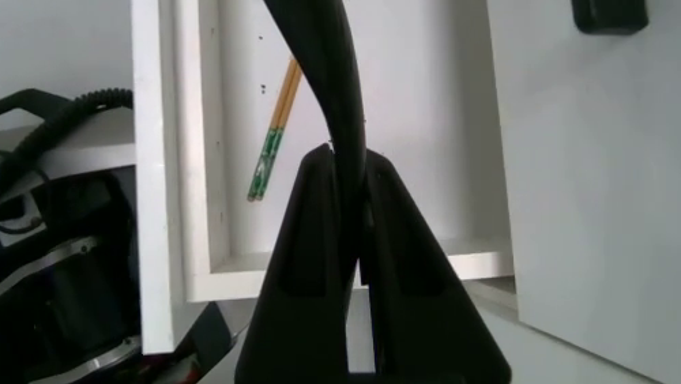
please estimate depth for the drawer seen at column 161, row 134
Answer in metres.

0.264 metres

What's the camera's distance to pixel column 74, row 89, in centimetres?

76.6 centimetres

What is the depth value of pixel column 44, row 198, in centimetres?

55.6 centimetres

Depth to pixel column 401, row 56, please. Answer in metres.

0.444 metres

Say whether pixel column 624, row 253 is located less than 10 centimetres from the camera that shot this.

no

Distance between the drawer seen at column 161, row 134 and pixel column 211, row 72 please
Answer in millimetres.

111 millimetres

